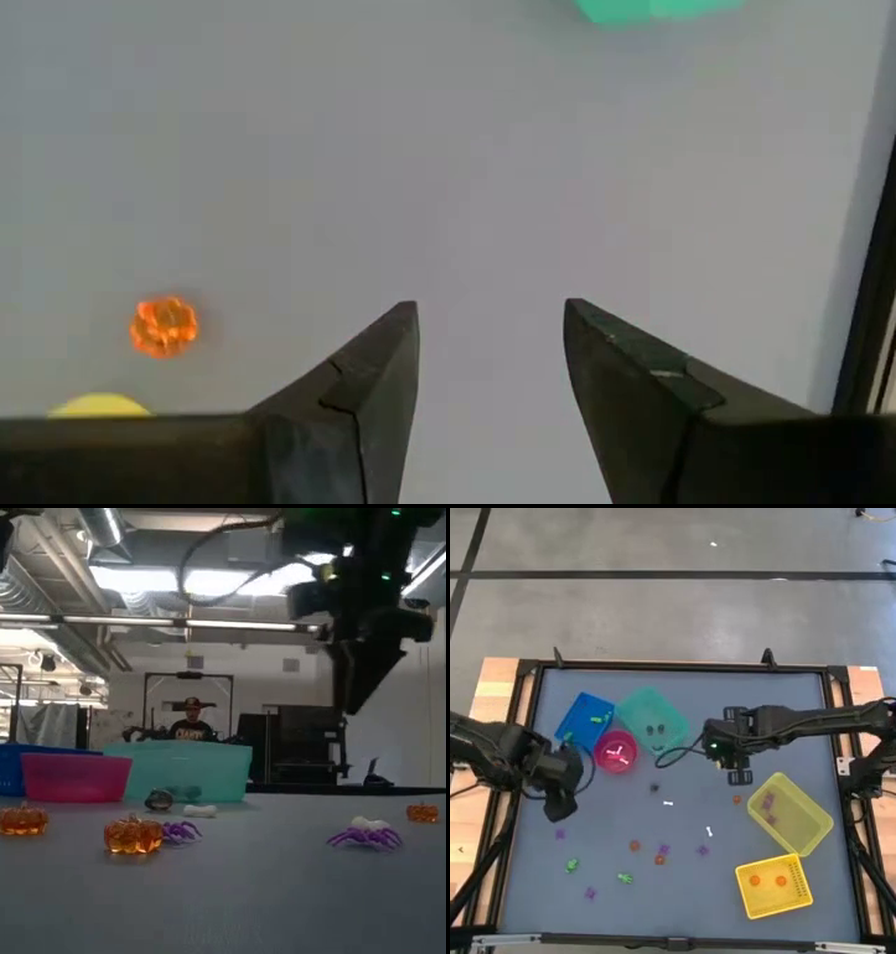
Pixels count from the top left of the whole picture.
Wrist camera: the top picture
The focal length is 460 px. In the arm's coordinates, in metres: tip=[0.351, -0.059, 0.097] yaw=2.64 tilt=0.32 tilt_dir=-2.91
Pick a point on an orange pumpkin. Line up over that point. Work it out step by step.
Orange pumpkin: pixel (166, 325)
Going straight down, the gripper lands at: (416, 260)
Offset right in the image ≈ -0.102 m
Offset up in the image ≈ -0.022 m
Image right, in the arm's axes = (cos(yaw), sin(yaw)) = (cos(2.64), sin(2.64)) = (-0.877, 0.481)
Image up, in the arm's axes = (-sin(yaw), cos(yaw)) = (-0.481, -0.877)
Move = offset right × image right + offset up × image up = -0.102 × (-0.877, 0.481) + (-0.022) × (-0.481, -0.877) = (0.100, -0.030) m
New position = tip + move = (0.351, -0.059) + (0.100, -0.030) = (0.451, -0.089) m
Length of the move = √(0.100² + (-0.030)²) = 0.104 m
Already lined up (within 0.02 m)? 0.104 ≥ 0.02, so no
